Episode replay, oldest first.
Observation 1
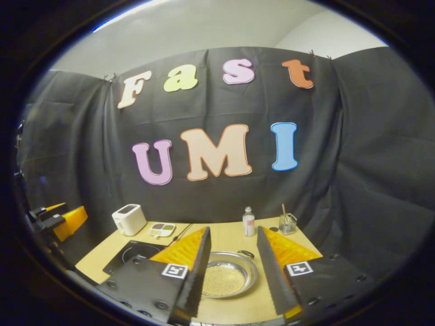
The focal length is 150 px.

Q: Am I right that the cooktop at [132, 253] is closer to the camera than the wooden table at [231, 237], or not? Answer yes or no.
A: yes
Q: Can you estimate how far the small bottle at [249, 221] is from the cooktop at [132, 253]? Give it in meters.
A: About 0.618m, straight-line.
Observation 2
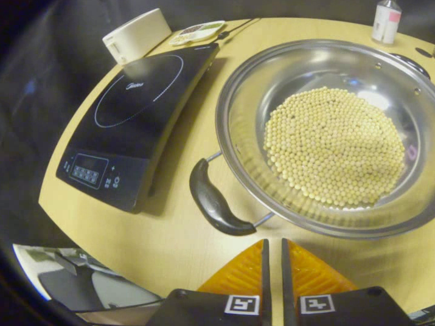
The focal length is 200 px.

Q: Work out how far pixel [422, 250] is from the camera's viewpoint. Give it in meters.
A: It's about 0.101m away.
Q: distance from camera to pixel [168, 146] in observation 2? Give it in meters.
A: It's about 0.286m away.
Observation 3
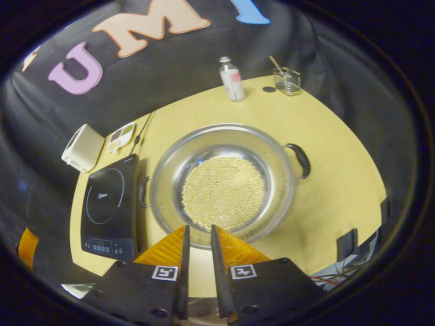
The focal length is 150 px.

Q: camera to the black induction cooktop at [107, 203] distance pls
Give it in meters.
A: I'd say 0.298m.
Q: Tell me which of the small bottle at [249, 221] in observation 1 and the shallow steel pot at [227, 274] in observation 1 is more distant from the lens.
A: That would be the small bottle.
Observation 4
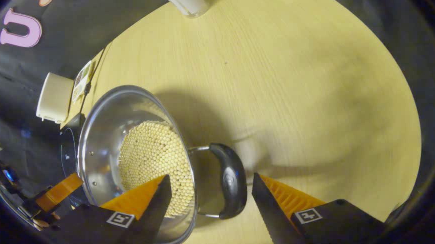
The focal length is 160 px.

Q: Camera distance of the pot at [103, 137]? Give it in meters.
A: 0.257m.
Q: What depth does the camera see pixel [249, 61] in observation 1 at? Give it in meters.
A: 0.704m, roughly.
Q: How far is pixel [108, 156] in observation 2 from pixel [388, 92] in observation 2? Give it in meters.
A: Roughly 0.407m in a straight line.
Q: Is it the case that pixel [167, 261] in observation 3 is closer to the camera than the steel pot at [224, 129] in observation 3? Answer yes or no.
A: yes
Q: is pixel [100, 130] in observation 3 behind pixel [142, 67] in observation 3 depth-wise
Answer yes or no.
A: yes
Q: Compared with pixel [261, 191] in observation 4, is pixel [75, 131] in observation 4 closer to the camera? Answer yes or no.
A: no
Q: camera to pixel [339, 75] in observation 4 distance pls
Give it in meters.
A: Close to 0.153m.
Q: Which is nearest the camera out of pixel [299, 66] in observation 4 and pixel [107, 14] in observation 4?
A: Pixel [299, 66] in observation 4 is in front.
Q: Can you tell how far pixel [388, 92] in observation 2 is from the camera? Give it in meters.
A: Somewhere near 0.176m.
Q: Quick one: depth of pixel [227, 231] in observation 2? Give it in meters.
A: I'd say 0.128m.
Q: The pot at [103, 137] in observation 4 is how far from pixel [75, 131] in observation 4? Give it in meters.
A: Roughly 0.170m in a straight line.
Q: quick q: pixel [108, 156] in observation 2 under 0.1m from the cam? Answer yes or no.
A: no
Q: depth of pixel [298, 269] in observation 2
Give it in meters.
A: Approximately 0.091m.
